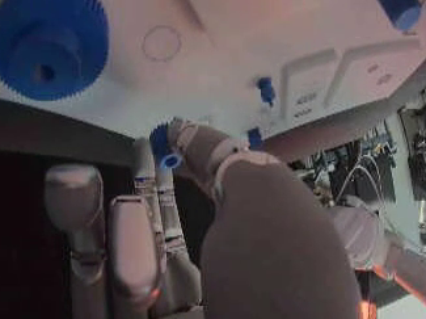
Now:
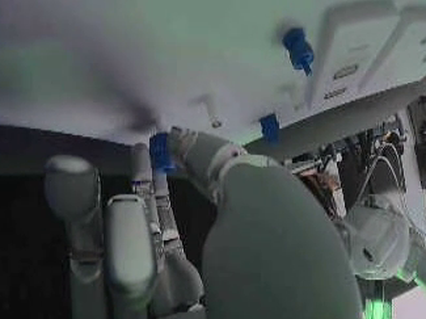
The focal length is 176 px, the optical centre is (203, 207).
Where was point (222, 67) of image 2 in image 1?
[218, 100]
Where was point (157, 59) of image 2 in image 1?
[182, 95]
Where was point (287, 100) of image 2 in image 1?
[265, 118]
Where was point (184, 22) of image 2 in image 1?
[199, 78]
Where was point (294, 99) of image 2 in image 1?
[269, 118]
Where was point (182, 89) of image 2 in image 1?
[193, 111]
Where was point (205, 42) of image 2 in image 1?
[209, 87]
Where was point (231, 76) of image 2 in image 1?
[224, 104]
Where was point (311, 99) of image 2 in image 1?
[284, 117]
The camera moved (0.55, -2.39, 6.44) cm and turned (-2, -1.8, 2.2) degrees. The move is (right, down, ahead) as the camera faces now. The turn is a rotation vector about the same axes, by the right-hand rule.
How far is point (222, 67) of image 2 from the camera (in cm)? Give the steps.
Match in image 1: (218, 100)
Lens distortion: too large to triangulate
Depth ≈ 9.2 cm
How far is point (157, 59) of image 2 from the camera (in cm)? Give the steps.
Match in image 1: (182, 95)
Lens distortion: too large to triangulate
Depth ≈ 7.3 cm
